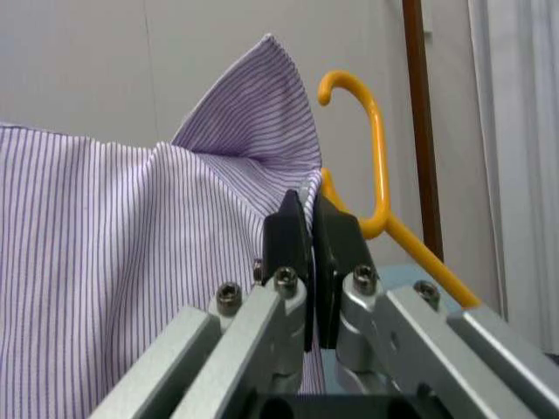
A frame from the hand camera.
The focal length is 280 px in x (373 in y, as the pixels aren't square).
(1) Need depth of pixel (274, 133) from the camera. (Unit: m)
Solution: About 0.175 metres
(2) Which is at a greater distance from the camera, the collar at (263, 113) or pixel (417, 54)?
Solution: Pixel (417, 54)
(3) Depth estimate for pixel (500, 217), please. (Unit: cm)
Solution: About 100.2 centimetres
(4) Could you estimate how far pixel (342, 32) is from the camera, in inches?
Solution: About 31.9 inches
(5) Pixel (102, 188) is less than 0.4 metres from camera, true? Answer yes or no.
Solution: Yes
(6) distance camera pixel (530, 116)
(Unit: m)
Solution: About 0.909 metres
